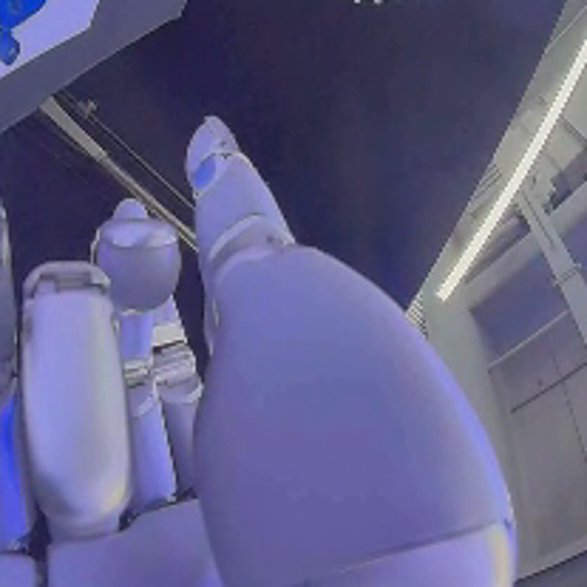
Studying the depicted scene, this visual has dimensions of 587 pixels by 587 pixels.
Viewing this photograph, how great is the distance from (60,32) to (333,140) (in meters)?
0.954

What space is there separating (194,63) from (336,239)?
63.4 cm

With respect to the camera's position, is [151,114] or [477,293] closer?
[151,114]

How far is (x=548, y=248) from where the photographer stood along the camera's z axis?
229.3 cm

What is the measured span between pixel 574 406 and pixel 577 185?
5.221ft

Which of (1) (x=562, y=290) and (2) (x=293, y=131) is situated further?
(1) (x=562, y=290)

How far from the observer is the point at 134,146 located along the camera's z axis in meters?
0.915

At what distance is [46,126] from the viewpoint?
0.683 meters

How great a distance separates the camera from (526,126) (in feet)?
10.765

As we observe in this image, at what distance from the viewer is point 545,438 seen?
90.20 inches

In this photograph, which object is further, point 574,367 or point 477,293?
point 477,293

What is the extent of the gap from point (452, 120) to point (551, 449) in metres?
2.068

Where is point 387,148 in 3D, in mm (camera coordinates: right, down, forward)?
(311, -373, 1196)

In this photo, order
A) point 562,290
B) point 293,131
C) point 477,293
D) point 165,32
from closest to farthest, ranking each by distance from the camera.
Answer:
point 165,32
point 293,131
point 562,290
point 477,293

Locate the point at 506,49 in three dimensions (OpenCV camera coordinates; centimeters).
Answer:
(79.2, -68.9, 117.2)

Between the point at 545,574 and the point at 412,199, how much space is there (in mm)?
1573

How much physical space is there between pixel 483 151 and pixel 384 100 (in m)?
0.436

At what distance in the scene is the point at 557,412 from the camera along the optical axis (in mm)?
2284

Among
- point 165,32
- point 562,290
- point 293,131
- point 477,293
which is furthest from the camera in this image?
point 477,293

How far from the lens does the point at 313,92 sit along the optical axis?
1.082m

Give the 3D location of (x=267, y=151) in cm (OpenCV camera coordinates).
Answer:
(-7.2, -34.1, 111.2)

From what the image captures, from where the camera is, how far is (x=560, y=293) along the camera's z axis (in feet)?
7.902

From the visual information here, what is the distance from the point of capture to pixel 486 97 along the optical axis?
1.212 metres
